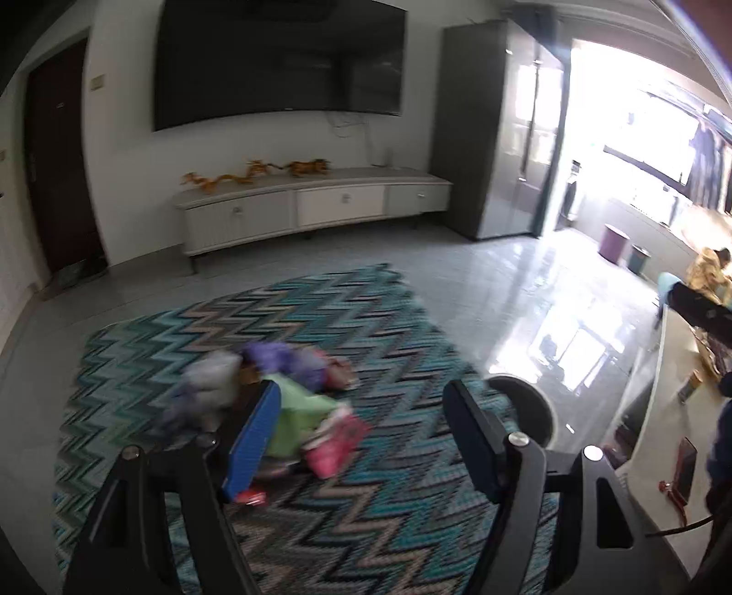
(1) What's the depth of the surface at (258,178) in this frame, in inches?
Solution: 55.5in
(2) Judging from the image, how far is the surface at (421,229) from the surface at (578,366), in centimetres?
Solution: 140.8cm
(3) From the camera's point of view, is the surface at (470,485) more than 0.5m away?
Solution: No
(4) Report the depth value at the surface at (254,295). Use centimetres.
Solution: 43.8cm
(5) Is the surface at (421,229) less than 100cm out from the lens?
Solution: No
